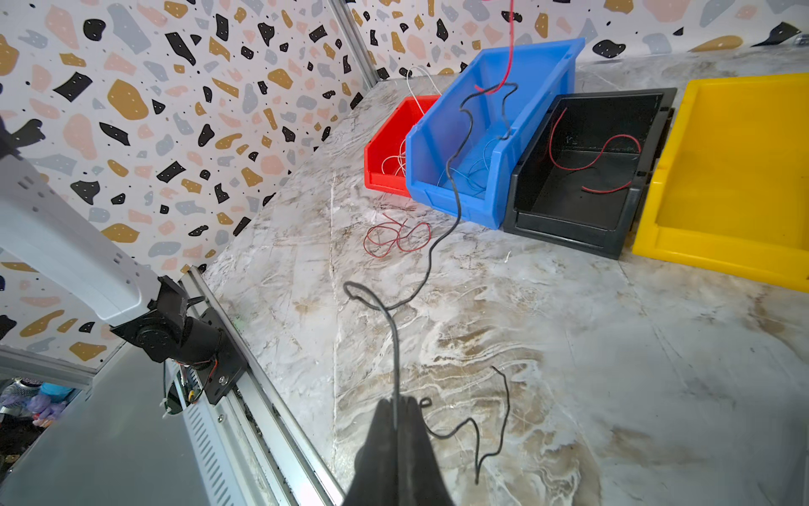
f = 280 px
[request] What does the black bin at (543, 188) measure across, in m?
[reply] 0.13 m
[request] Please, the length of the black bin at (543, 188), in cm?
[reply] 18 cm
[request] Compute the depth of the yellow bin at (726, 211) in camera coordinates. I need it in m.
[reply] 0.28 m
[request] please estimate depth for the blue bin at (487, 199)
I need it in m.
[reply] 0.34 m
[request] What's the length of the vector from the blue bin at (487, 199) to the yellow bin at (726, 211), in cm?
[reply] 23 cm
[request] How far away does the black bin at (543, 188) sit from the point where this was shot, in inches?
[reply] 15 in
